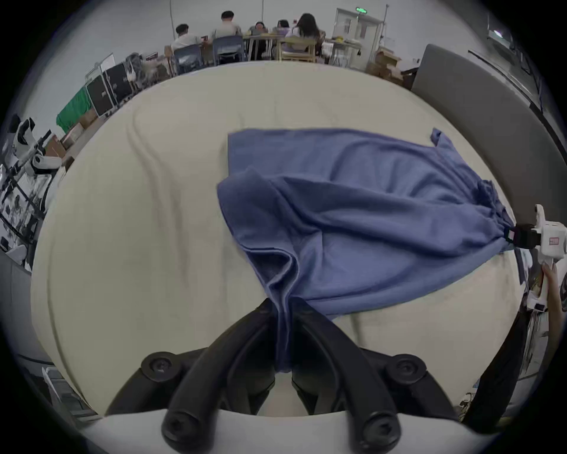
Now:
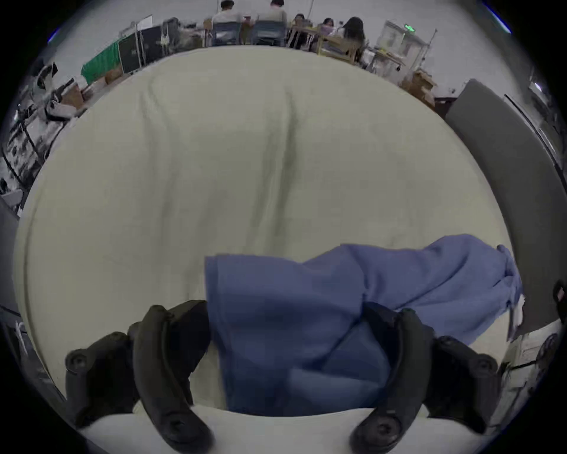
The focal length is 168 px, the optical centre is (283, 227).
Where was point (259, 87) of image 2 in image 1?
[229, 108]
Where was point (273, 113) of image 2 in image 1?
[243, 128]
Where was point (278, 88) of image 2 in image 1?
[244, 106]
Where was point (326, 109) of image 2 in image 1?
[285, 114]
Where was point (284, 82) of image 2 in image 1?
[248, 99]
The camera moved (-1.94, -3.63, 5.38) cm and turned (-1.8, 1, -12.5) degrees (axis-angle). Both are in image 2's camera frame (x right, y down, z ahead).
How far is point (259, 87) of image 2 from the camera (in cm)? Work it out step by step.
Match in image 1: (229, 108)
Lens distortion: too large to triangulate
Depth by eye ≈ 22.2 cm
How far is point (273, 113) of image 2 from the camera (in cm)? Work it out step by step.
Match in image 1: (243, 128)
Lens distortion: too large to triangulate
Depth by eye ≈ 18.4 cm
